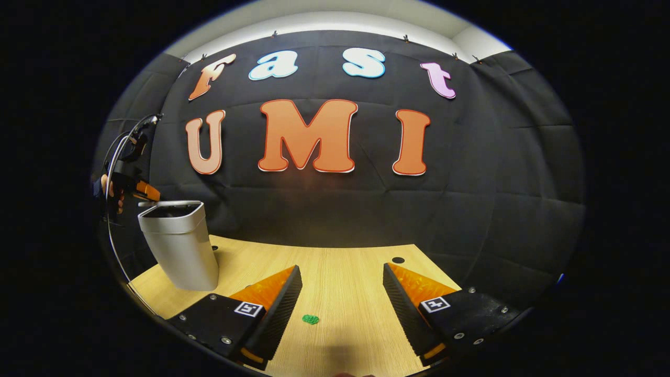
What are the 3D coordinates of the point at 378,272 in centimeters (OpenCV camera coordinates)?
(15.5, 32.0, 52.7)

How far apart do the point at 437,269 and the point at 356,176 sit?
0.516 metres

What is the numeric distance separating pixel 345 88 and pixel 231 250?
2.929 feet

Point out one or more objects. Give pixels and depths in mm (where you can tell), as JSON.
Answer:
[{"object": "desktop", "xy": [340, 273], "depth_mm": 532}, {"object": "green scrap", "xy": [310, 319], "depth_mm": 305}, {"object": "raised lid", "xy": [167, 203]}, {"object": "garbage bin", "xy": [180, 246]}]

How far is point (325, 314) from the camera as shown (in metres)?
0.326

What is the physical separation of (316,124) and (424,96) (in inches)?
18.74

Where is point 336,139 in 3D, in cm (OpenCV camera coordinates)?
(0.2, -21.3, 54.5)

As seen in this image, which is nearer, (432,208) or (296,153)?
(296,153)

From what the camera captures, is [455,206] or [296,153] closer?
[296,153]

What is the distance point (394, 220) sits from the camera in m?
0.654

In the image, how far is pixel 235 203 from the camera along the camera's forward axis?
0.625m

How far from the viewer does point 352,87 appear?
1.623 ft

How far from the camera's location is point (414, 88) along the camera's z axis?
49.3 centimetres

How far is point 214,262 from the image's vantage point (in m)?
0.405

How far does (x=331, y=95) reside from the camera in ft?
1.649

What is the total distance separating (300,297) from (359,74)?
0.897m

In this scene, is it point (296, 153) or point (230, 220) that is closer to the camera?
point (296, 153)

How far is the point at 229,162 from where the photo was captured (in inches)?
22.21
